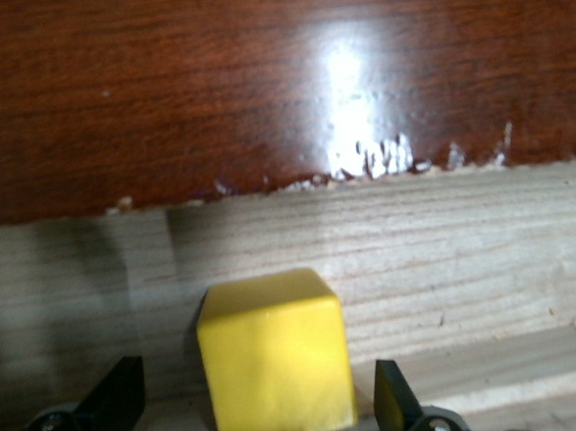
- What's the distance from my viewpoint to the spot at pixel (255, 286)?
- approximately 16.1cm
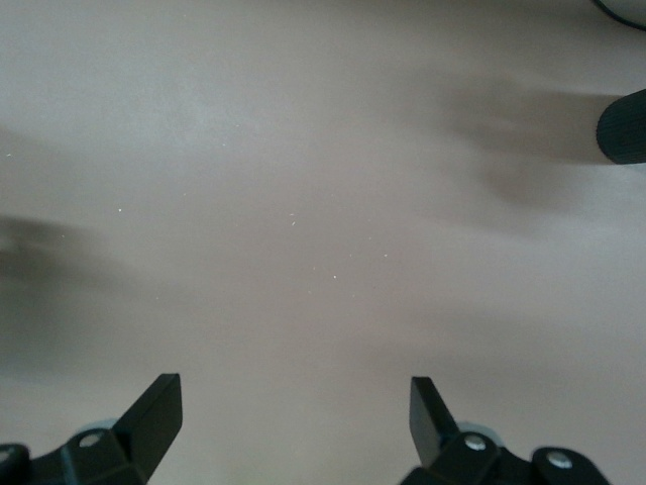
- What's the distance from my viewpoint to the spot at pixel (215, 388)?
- approximately 63.7cm
